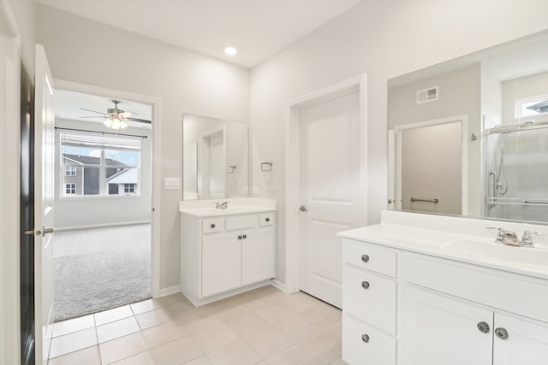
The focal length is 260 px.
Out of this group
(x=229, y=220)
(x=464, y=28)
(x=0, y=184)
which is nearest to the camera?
(x=0, y=184)

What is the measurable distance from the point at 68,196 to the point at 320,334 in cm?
678

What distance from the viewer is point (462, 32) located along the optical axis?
1604 mm

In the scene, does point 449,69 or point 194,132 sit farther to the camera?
point 194,132

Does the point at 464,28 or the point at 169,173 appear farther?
the point at 169,173

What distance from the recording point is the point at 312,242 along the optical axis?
2.77 meters

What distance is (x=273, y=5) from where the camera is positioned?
2.24 meters

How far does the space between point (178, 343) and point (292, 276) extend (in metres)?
1.30

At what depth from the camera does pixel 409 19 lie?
1855 millimetres

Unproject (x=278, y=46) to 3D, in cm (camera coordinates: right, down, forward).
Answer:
(5, -153, 293)

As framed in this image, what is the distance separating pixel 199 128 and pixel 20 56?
1666 millimetres

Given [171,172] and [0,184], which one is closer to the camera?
[0,184]

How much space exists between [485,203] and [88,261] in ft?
15.6

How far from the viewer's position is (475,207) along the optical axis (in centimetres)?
158

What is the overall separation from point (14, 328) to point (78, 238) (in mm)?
4789

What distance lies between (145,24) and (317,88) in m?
1.77

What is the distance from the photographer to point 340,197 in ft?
8.12

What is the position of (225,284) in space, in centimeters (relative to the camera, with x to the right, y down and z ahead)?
(-49, 104, 265)

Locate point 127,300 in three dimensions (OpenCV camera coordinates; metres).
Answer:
(-1.50, 1.20, 2.65)

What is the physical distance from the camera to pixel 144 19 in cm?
244

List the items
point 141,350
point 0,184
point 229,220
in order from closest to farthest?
point 0,184 < point 141,350 < point 229,220

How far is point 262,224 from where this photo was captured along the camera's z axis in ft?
9.62

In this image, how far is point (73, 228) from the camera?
6.17 m
